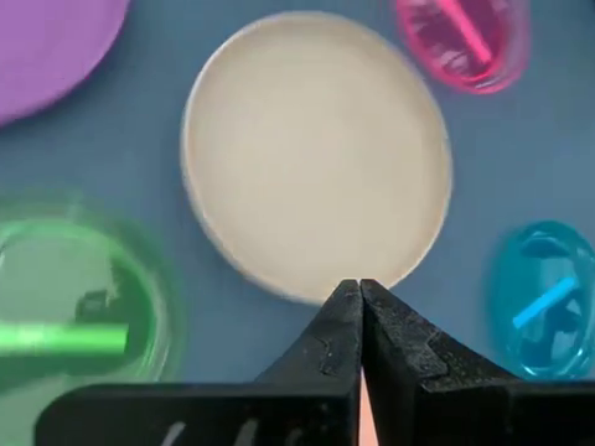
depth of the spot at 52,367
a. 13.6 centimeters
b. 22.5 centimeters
b.
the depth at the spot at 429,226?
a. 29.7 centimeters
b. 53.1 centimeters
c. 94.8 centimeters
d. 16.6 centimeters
a.
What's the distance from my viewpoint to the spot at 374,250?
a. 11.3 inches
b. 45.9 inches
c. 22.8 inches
a.
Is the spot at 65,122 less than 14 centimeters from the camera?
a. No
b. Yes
a.
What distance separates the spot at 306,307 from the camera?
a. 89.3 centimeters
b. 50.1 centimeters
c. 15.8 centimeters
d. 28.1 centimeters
d.
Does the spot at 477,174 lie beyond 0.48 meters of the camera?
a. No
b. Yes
a.
